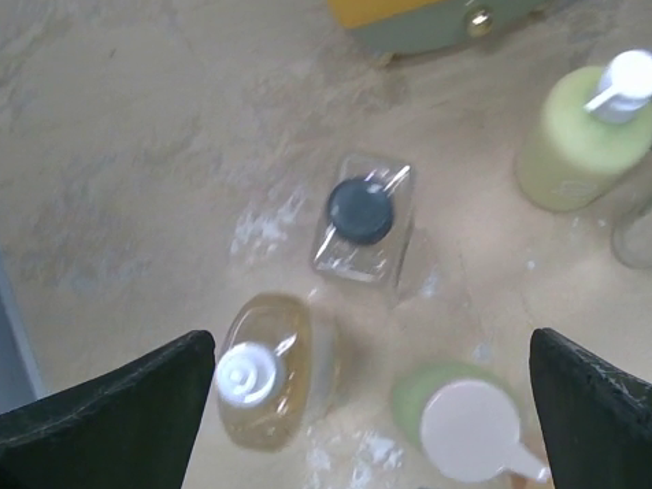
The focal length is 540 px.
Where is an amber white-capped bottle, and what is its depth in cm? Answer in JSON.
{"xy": [267, 378], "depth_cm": 25.9}
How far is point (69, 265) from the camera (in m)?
0.458
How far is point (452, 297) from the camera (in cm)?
44.5
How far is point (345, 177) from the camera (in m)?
0.291
